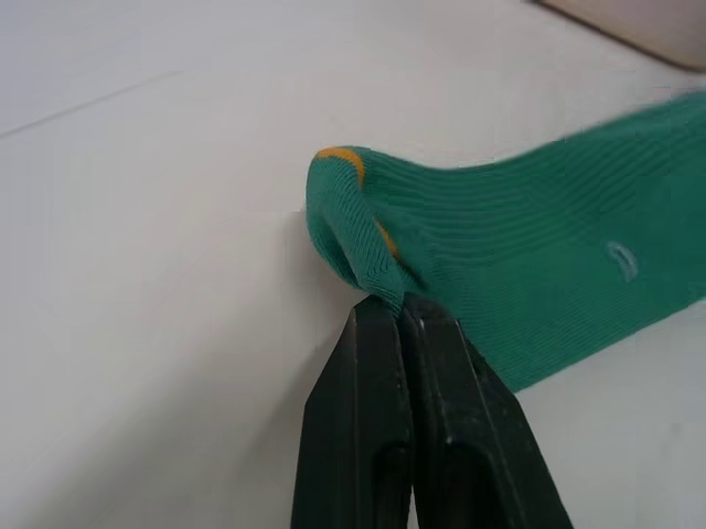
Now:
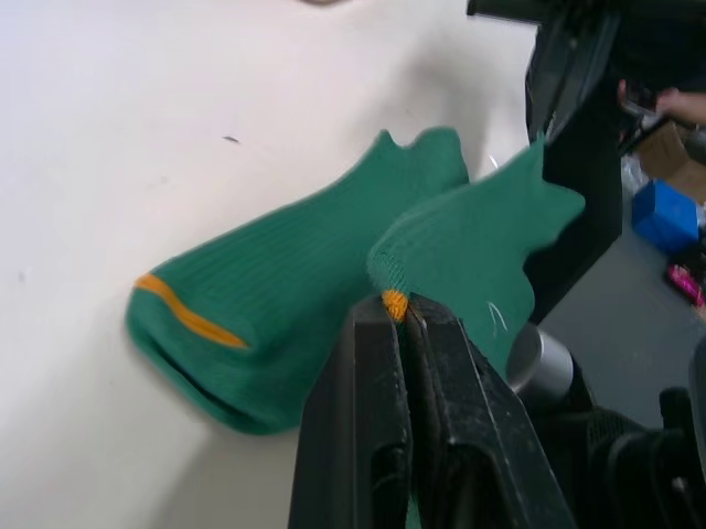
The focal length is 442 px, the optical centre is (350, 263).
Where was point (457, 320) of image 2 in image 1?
on the gripper
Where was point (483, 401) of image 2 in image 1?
on the gripper
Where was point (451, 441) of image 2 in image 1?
on the gripper
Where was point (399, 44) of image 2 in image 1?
out of view
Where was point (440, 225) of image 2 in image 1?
moved
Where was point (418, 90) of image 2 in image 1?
out of view
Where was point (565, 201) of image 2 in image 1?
out of view
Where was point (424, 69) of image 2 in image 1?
out of view
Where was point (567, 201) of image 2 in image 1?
out of view
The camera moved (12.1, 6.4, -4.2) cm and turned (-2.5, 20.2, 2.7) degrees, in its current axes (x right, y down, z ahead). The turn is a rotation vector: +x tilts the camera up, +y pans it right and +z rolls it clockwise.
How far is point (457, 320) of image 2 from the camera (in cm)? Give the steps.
Match in image 1: it moves with the camera, so can't triangulate
Depth by eye ≈ 7.6 cm
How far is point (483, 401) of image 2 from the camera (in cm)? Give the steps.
Match in image 1: it moves with the camera, so can't triangulate
Depth by eye ≈ 6.2 cm
